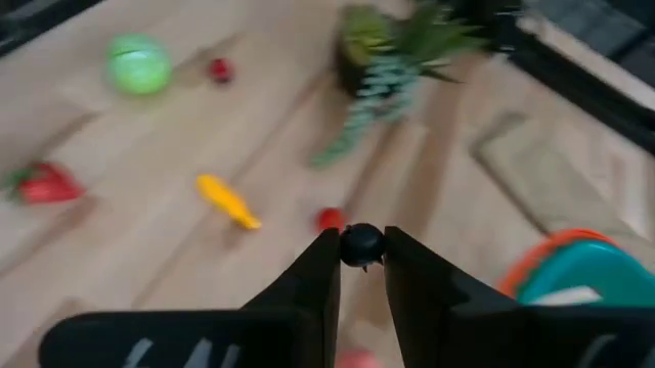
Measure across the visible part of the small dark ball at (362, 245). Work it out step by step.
Real size: about 1.3 cm
Edges: (362, 223), (362, 266)
Size in the image = 266 - 223 = 43 px
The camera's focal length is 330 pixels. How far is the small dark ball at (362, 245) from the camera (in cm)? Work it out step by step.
Depth = focal length * real size / size in the image = 330 * 1.3 / 43 = 10.0 cm
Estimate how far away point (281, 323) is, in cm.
3.5
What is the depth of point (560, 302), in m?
0.316
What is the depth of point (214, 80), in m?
0.332
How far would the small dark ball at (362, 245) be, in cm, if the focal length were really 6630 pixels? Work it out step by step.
Depth = focal length * real size / size in the image = 6630 * 1.3 / 43 = 200.4 cm
